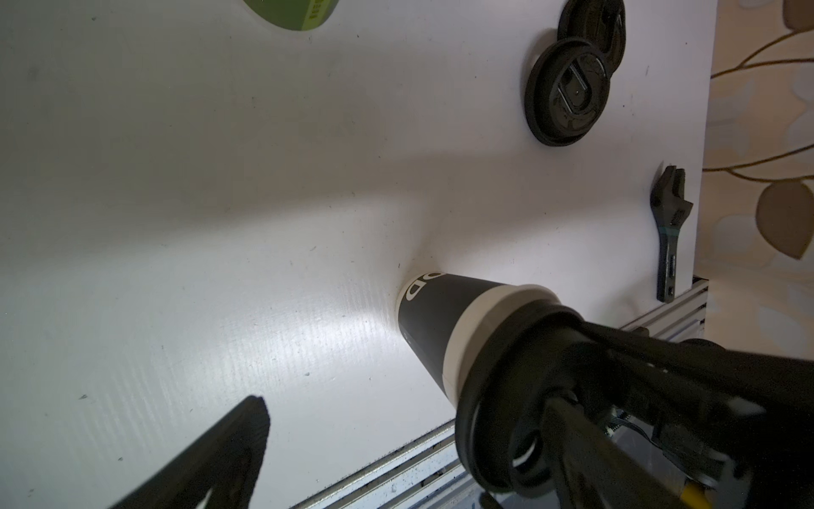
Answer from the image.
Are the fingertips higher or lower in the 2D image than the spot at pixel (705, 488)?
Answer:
The fingertips are higher in the 2D image.
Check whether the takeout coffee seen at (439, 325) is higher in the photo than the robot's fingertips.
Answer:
Yes.
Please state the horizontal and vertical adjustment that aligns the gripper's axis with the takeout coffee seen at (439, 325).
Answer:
It's 2.2 centimeters right and 2.8 centimeters down in the gripper's frame.
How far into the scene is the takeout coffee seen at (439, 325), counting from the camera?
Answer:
About 17.6 centimeters.
